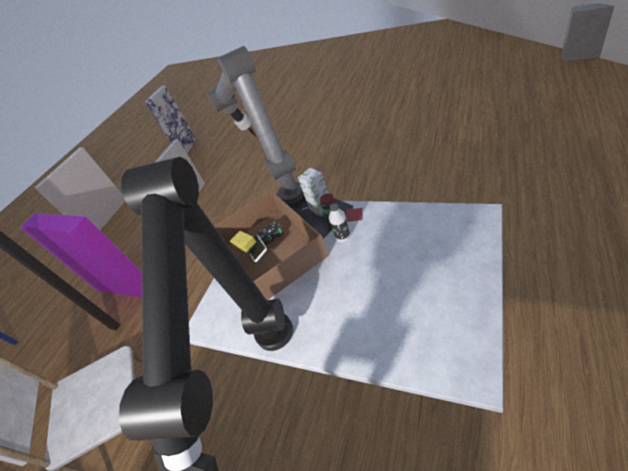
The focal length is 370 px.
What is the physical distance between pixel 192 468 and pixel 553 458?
157.5cm

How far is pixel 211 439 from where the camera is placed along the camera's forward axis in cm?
192.9

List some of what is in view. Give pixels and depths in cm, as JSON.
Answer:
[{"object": "sponge", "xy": [243, 242], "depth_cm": 142.5}, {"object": "bottle", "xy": [339, 224], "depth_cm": 137.8}, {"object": "can", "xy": [270, 233], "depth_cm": 150.8}]

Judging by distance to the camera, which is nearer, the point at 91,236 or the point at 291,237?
the point at 291,237

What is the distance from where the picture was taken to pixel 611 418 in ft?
5.078

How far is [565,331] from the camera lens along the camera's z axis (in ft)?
5.988

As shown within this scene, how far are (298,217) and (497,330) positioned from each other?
2.568 feet

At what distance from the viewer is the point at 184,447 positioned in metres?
0.605

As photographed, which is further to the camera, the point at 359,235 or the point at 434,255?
the point at 359,235

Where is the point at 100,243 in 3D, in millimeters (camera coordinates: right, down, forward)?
(-1409, 55, 2420)

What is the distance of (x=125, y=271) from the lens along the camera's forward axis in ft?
8.561

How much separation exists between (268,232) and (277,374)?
0.981m

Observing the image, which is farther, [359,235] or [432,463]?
[432,463]

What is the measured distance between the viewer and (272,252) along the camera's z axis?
1.511m

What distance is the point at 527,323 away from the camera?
190.3 centimetres

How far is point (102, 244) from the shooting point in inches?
95.69

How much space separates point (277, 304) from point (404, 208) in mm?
669

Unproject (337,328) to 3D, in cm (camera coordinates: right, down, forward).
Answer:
(7.6, 30.5, 120.1)
